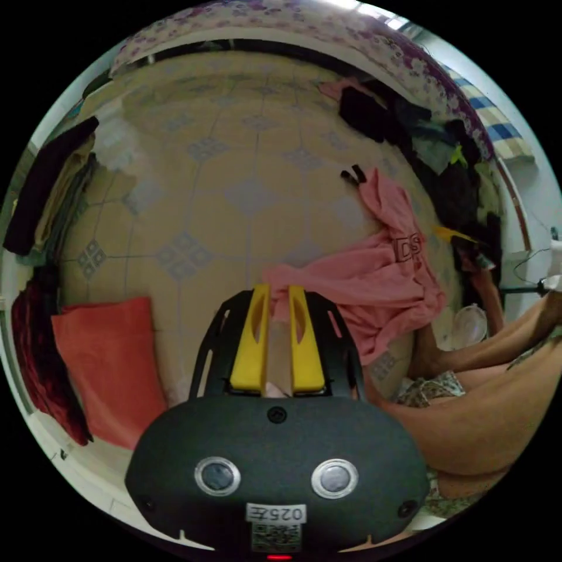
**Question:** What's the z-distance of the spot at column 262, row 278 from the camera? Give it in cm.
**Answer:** 26.4 cm

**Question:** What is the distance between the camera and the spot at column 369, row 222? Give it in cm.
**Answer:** 32.9 cm

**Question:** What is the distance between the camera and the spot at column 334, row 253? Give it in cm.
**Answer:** 28.8 cm

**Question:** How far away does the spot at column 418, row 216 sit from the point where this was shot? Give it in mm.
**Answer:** 424 mm

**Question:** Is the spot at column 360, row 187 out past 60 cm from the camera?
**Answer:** nope

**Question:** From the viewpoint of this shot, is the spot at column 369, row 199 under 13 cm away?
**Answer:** nope

